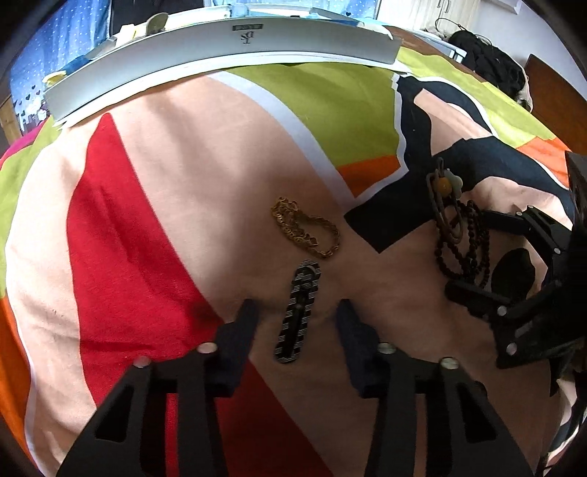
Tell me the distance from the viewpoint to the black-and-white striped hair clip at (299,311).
The distance between the lens and the black-and-white striped hair clip at (299,311) is 118 mm.
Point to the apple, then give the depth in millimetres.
I'd need a view that shows the apple, and this one doesn't.
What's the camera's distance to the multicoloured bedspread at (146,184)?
The distance between the lens and the multicoloured bedspread at (146,184) is 111 mm.
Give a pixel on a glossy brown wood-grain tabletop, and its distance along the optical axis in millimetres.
The camera can't see the glossy brown wood-grain tabletop from here.
